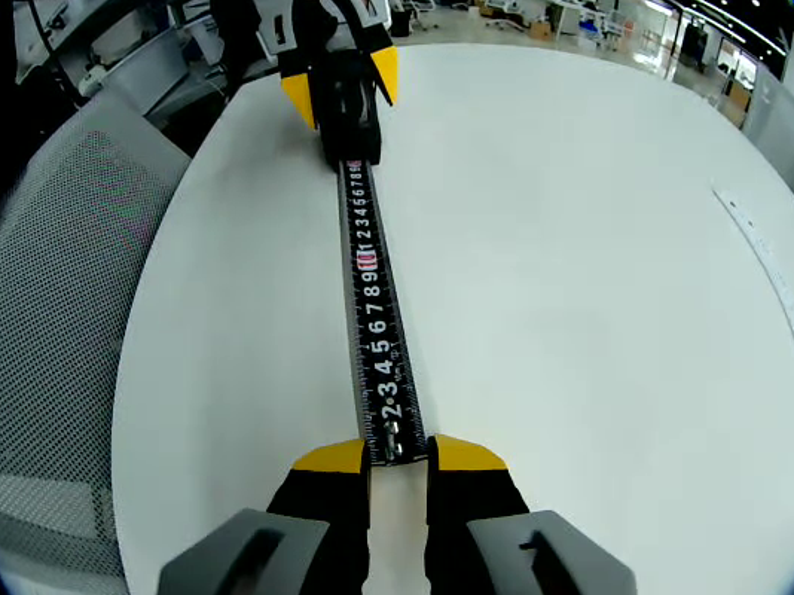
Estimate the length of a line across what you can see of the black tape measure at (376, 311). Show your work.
True span: about 2.3 cm
Edges: (350, 317), (398, 307)
Span in the image = sqrt((398 - 350)^2 + (317 - 307)^2) = 49 px
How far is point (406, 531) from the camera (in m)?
0.102
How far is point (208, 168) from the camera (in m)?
0.260
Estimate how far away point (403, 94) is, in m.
0.292
